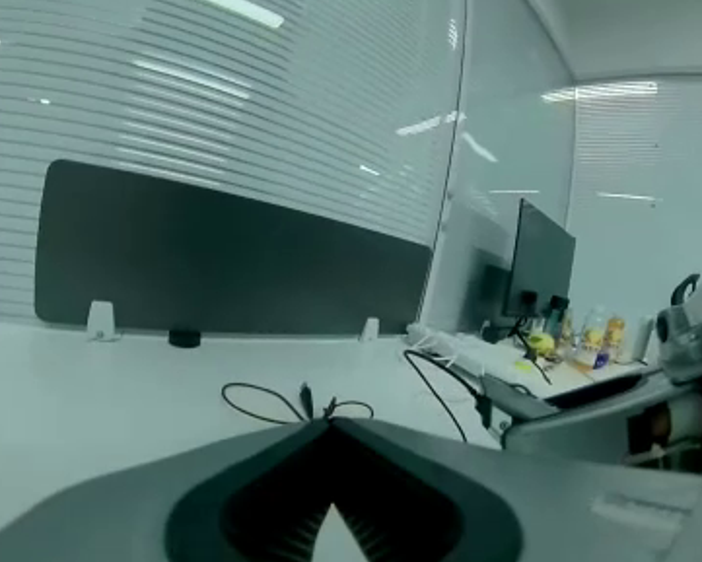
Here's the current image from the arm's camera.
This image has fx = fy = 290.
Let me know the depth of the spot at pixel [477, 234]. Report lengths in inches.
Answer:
36.8 in
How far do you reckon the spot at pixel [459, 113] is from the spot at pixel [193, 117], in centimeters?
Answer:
72.2 cm
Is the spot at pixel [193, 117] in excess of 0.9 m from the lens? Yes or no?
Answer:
No
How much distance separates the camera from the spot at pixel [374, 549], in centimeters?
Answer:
8.1 cm
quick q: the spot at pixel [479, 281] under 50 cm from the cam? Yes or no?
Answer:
No
